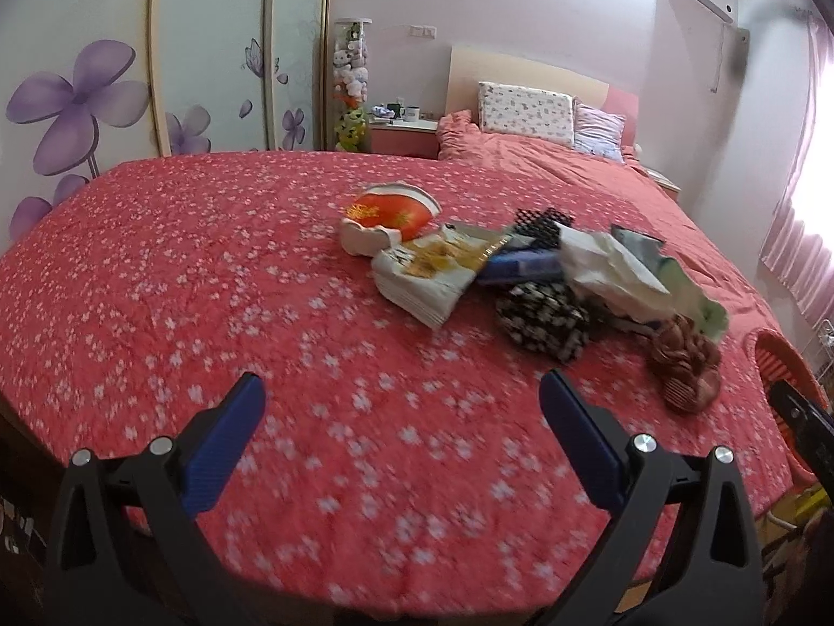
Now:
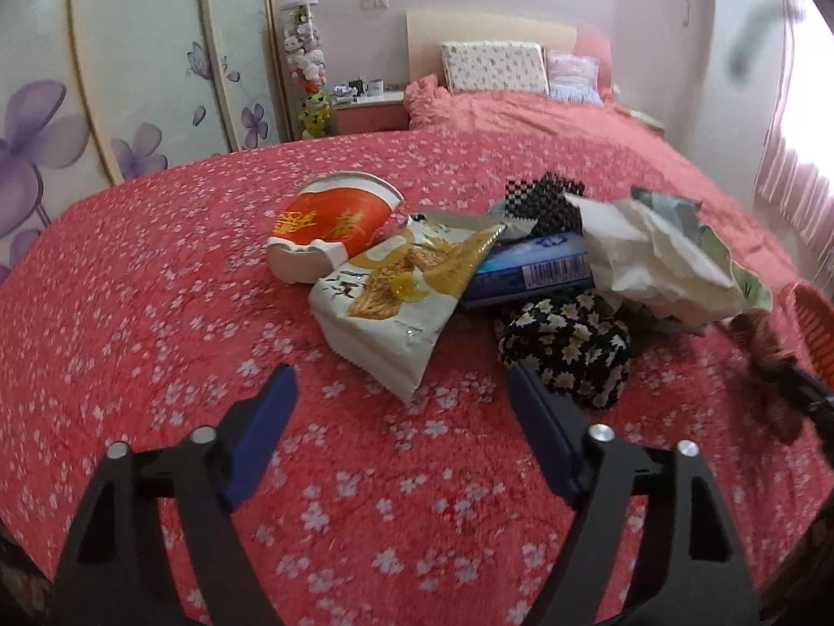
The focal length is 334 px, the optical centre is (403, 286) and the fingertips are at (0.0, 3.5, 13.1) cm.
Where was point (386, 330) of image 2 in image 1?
[428, 284]
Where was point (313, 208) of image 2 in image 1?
[376, 205]
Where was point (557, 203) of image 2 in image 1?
[551, 230]
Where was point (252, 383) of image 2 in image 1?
[320, 313]
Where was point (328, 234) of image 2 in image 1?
[388, 223]
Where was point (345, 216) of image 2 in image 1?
[402, 214]
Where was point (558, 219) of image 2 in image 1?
[550, 240]
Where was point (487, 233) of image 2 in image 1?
[498, 239]
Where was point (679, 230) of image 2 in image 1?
[636, 255]
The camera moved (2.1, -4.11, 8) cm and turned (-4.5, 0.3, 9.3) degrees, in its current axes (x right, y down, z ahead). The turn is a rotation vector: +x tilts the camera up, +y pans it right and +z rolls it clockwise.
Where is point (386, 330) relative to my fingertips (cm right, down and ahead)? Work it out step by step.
In image 1: (428, 284)
Lens distortion: small
Without the rotation = (428, 284) rotated by (4.5, -0.3, -9.3) degrees = (424, 254)
Shift in y = 254 - 330 = -76 px
Pixels from centre = 254 - 286 = -32 px
Depth = (focal length · move down - pixels from centre · move ahead) / shift = (334 · (-4.11) - (-32) · 8) / (-76) = (-1372.74 - (-256)) / (-76) = -1116.74 / (-76) = 14.7 cm
Right of the camera = (x - centre x) · depth / focal length = (386 - 403) · 14.7 / 334 = -0.7 cm
Down from the camera = (y - centre y) · depth / focal length = (330 - 286) · 14.7 / 334 = 1.9 cm
Offset = (right, down, depth) - fingertips = (-0.7, 1.9, 14.7) - (0.0, 3.5, 13.1) = (-0.7, -1.6, 1.6) cm
Would closing now pinch that exact spot? no
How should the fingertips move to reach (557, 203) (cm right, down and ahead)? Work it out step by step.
In image 1: (551, 230)
Lens distortion: large, but it has little effect on this depth
Without the rotation = (551, 230) rotated by (4.5, -0.3, -9.3) degrees = (538, 179)
Shift in y = 179 - 203 = -24 px
Pixels from centre = 179 - 286 = -107 px
Depth = (focal length · move down - pixels from centre · move ahead) / shift = (334 · (-4.11) - (-107) · 8) / (-24) = (-1372.74 - (-856)) / (-24) = -516.74 / (-24) = 21.5 cm
Right of the camera ≈ 11.1 cm
Down from the camera ≈ -5.9 cm
Offset = (right, down, depth) - fingertips = (11.1, -5.9, 21.5) - (0.0, 3.5, 13.1) = (11.1, -9.4, 8.4) cm
Would closing now pinch that exact spot? no
